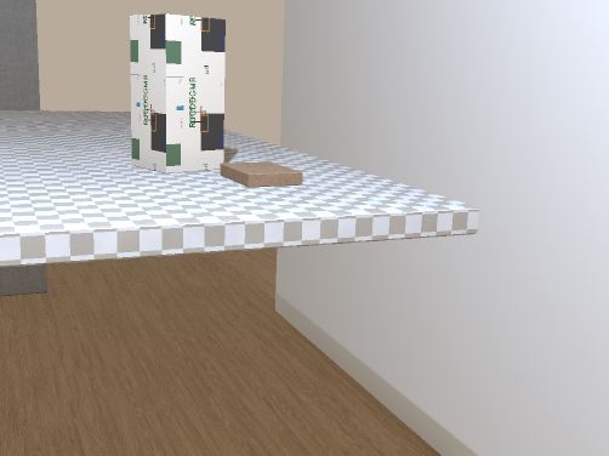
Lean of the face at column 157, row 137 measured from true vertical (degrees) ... 0°
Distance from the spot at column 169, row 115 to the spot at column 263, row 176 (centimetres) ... 15.6cm
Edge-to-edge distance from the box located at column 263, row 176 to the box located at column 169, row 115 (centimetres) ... 4.3cm
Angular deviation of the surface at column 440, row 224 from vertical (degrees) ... 0°
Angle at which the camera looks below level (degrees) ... 13°
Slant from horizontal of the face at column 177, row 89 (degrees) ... 90°
